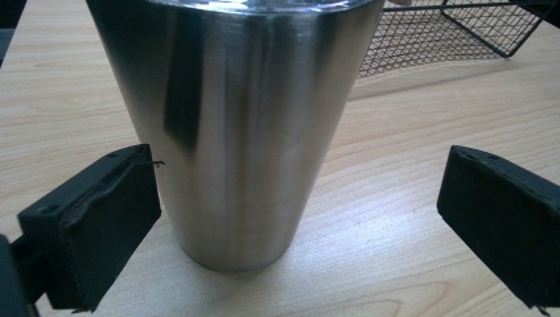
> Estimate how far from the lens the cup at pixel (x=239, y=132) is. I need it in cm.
9.2 cm
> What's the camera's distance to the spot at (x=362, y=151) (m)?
0.260 m
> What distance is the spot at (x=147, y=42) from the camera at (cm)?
7.5 cm
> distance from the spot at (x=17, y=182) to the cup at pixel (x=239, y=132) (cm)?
20.8 cm
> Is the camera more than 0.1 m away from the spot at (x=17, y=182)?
yes
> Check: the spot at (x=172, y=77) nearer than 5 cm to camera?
no
